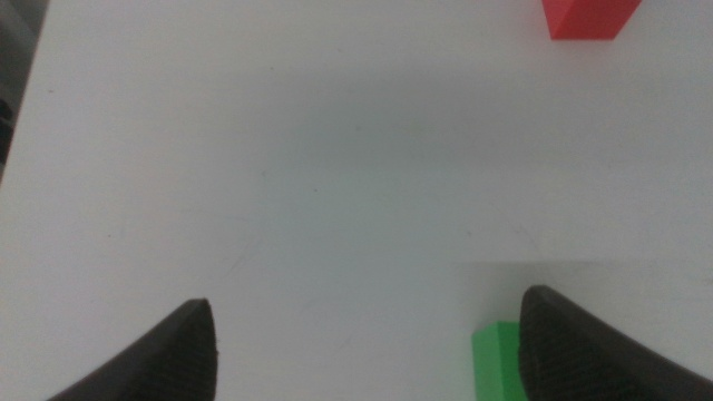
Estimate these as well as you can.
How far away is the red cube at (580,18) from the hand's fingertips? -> 14.3 in from the fingertips.
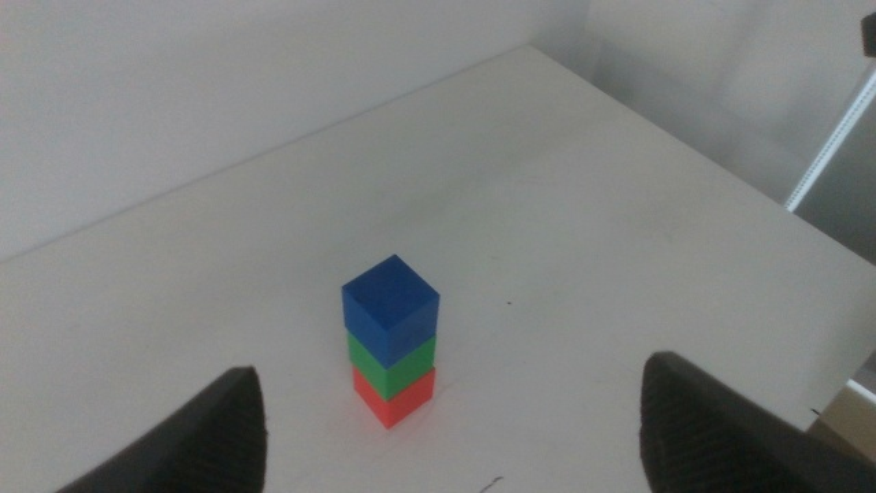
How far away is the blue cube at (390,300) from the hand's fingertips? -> 12.6 in from the fingertips.
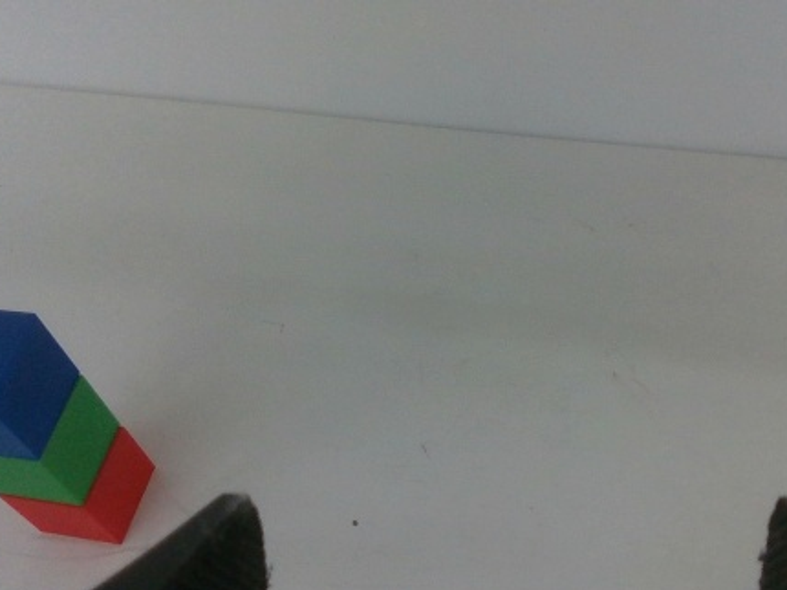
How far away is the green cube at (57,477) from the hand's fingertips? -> 14.2 in from the fingertips.
